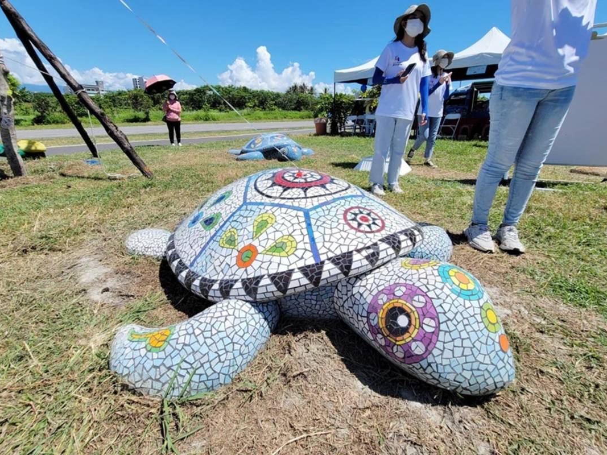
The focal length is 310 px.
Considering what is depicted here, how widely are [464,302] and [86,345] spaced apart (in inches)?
72.8

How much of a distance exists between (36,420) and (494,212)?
12.9 ft

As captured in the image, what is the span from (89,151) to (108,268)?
29.2ft

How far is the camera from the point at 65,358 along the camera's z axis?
1.58 metres

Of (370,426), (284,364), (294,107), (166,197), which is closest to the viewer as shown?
(370,426)

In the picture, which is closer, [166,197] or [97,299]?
[97,299]

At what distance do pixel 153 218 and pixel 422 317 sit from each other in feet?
9.83

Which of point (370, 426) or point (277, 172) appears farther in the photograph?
point (277, 172)

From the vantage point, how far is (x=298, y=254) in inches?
58.3

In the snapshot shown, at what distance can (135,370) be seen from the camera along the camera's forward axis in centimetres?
140

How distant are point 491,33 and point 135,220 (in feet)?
50.6

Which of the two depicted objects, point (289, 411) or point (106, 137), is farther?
point (106, 137)

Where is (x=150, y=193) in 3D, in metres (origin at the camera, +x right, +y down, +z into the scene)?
(-2.08, -0.46, 4.35)

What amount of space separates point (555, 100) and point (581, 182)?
3.52 m

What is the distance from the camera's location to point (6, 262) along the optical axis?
2497mm

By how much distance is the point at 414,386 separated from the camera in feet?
4.64

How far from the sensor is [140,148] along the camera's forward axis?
31.6 ft

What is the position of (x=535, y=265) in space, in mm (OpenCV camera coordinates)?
(1749, 284, 2316)

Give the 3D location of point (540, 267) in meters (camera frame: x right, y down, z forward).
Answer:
(1.77, 0.29, 2.29)

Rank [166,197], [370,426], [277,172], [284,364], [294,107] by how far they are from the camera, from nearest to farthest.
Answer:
[370,426] < [284,364] < [277,172] < [166,197] < [294,107]

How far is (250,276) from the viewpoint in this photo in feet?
4.88

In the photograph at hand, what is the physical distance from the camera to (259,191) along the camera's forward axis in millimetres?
1869

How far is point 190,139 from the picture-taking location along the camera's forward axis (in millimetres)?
13376
